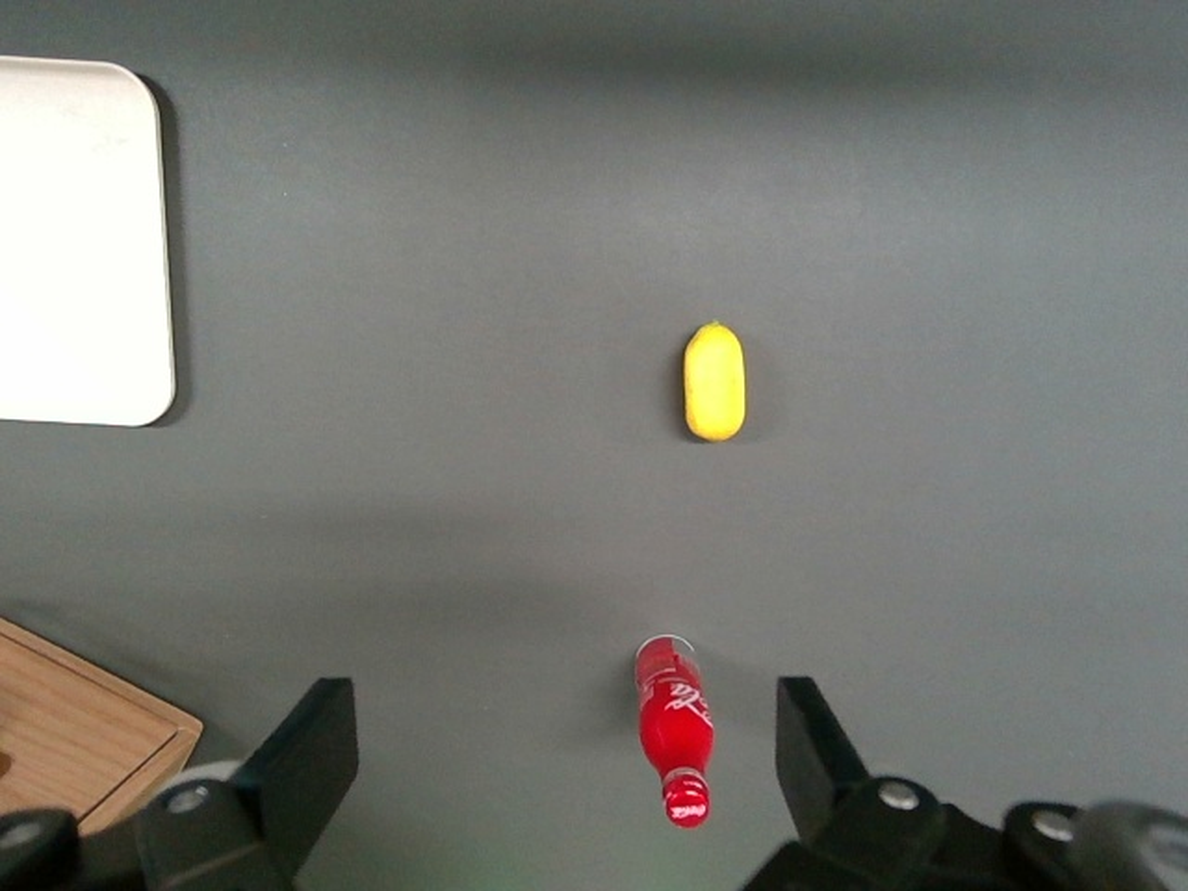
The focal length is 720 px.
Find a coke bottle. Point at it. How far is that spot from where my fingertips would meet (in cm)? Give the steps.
Where the fingertips would meet: pixel (557, 692), depth ≈ 15.5 cm
Coke bottle: pixel (674, 713), depth ≈ 49.3 cm
Forward = object depth - fingertip depth = 49.3 - 15.5 = 33.8 cm
Right of the fingertips ≈ 6.0 cm
Down from the fingertips ≈ 13.2 cm
Total distance = sqrt(forward^2 + right^2 + down^2) = sqrt(33.8^2 + 6.0^2 + 13.2^2) = 36.8 cm
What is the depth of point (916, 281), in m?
0.56
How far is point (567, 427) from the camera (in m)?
0.58
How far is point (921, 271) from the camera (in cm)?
56.0
